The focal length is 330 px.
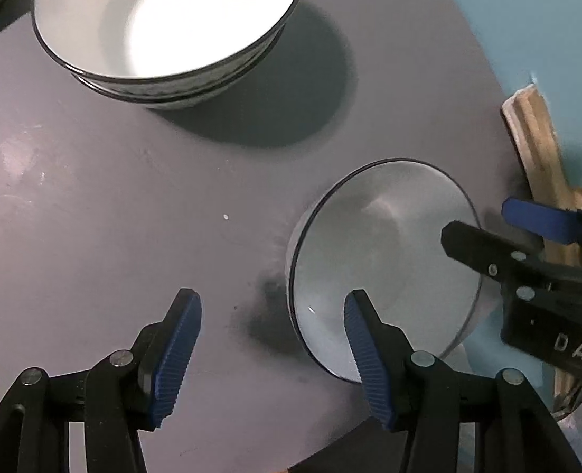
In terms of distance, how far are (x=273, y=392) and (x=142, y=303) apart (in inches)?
3.97

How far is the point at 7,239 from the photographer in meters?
0.141

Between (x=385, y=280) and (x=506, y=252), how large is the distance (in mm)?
97

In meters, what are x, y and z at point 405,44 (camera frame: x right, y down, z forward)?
(0.085, -0.137, 0.196)

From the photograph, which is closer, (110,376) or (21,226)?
(110,376)

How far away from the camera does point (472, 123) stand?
21.7 cm

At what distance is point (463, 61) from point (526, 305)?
224 millimetres

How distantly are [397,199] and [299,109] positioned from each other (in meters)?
0.078

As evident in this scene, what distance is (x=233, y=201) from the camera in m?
0.176

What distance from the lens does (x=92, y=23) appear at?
11.1cm

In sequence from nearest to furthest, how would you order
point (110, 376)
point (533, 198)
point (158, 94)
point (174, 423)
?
point (110, 376) → point (158, 94) → point (174, 423) → point (533, 198)

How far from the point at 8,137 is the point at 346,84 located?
0.216 meters

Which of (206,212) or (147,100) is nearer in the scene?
(147,100)

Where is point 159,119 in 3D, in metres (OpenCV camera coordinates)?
(-0.072, -0.064, 0.160)

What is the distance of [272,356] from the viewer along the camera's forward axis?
7.62 inches

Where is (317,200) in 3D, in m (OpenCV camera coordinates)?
(0.015, -0.021, 0.188)

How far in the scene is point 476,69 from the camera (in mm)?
216

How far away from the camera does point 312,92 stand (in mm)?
182

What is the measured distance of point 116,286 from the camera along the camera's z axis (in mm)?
163

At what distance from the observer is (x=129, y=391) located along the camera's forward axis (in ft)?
0.219

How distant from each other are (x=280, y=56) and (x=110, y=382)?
184mm

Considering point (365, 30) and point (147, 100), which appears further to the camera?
point (365, 30)

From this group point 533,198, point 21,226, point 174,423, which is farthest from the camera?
point 533,198
